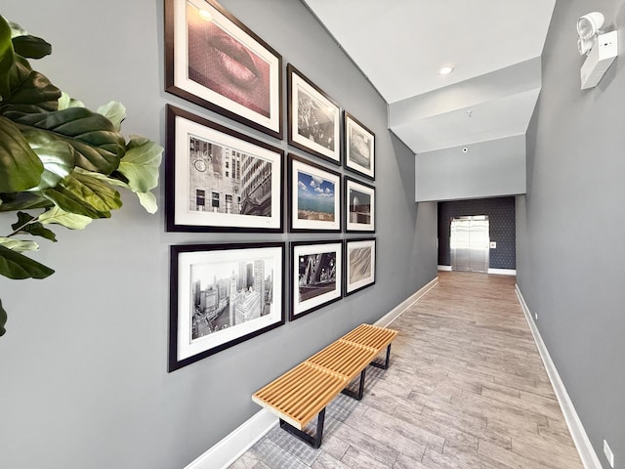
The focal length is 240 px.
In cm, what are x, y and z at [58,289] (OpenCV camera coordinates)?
(-96, 21, 92)

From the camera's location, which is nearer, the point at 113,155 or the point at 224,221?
the point at 113,155

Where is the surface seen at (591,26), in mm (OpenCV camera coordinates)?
(1444, -1075, 1269)

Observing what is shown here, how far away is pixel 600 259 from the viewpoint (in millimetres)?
1331

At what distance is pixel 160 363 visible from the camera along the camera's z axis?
1.19 m

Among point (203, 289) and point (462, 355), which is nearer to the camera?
point (203, 289)

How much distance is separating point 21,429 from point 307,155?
2098 millimetres

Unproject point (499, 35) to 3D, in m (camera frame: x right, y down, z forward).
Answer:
(1.84, -1.96, 2.41)

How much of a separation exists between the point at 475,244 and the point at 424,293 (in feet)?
14.1

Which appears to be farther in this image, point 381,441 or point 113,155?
point 381,441

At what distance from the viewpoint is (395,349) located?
9.50 feet

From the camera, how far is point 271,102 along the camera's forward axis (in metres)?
1.75

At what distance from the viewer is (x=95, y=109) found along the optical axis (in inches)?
39.4

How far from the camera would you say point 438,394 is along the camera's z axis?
6.84ft

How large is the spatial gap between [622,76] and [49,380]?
8.85 feet

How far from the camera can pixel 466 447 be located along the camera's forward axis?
157 cm

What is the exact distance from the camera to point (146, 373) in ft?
3.74

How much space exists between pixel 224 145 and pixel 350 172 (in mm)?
1580

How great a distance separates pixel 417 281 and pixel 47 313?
5044 millimetres

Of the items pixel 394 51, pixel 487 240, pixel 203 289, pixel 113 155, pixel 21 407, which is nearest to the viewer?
pixel 113 155

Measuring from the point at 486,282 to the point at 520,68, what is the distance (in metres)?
5.47

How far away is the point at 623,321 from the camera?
3.66 ft

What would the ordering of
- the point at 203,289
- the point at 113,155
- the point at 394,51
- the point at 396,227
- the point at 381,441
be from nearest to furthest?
the point at 113,155
the point at 203,289
the point at 381,441
the point at 394,51
the point at 396,227
